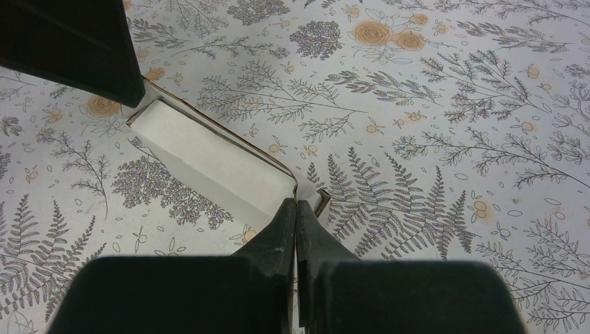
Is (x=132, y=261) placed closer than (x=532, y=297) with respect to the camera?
Yes

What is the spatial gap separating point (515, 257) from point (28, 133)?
0.439 meters

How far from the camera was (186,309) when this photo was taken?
30 mm

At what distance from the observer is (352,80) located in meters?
0.299

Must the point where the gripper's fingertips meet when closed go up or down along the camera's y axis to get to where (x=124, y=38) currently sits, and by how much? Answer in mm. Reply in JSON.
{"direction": "up", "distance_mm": 81}

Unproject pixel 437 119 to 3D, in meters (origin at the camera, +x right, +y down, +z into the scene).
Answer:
(0.126, -0.046, 0.270)

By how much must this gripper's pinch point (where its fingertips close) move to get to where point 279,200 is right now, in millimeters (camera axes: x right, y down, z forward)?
(-9, -3, 9)

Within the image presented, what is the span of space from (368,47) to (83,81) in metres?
0.266

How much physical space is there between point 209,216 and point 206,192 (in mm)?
38

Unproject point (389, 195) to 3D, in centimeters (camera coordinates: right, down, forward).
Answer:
(7.3, 2.0, 24.0)

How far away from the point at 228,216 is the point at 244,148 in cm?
8.6

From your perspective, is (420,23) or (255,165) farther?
(420,23)

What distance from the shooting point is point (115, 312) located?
0.030 meters

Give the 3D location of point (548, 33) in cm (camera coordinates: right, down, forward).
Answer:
(26.2, -14.3, 31.1)

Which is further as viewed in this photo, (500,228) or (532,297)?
(500,228)

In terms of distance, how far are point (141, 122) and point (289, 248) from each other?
0.140 meters

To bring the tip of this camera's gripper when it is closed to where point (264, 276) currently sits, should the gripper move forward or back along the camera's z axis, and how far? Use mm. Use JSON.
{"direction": "back", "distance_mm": 107}

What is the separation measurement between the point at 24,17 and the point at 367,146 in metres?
0.224

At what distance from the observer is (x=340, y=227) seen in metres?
0.230

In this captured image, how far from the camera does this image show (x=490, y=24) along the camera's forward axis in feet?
1.063

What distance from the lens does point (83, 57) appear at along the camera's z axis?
0.133 m

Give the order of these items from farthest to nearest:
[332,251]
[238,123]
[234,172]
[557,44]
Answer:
[557,44] > [238,123] > [234,172] > [332,251]

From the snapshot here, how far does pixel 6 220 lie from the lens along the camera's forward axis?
0.823 ft

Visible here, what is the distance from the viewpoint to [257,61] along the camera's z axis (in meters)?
0.319

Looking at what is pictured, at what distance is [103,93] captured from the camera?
15.0 cm

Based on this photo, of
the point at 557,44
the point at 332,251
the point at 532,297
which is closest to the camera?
the point at 332,251

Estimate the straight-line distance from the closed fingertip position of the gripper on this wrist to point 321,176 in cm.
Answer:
10.5
